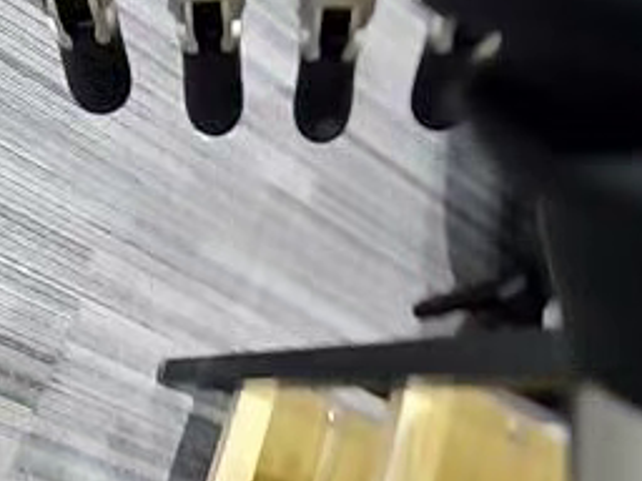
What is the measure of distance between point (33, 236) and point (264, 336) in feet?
0.77

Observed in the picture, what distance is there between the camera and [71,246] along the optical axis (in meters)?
0.67

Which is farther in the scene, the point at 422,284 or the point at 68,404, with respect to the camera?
the point at 422,284

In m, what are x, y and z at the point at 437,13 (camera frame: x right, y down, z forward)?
(0.012, -0.023, 0.080)

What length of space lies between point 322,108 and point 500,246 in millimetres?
831

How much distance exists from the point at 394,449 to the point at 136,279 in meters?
0.32

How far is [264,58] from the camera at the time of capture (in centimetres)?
81.4

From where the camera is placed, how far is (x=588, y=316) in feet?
0.22

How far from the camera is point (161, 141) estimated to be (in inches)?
28.75

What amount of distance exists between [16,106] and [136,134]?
0.345 ft

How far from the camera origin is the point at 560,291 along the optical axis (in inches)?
2.77

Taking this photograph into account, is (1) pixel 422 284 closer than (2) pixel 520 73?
No

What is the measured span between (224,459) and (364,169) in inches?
15.00

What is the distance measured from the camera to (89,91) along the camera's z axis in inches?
7.74

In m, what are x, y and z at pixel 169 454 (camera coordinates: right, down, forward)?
(-0.132, 0.189, 0.687)

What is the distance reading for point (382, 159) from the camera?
0.89 m

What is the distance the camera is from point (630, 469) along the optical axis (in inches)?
2.80

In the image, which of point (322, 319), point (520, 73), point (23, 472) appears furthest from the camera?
point (322, 319)

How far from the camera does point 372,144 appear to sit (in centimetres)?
88.3

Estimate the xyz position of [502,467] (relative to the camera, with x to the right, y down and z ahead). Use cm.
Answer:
(11.9, 14.9, 50.9)

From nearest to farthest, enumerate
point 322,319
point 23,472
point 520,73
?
point 520,73 → point 23,472 → point 322,319

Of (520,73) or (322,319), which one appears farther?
(322,319)

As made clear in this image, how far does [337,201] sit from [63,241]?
296 mm
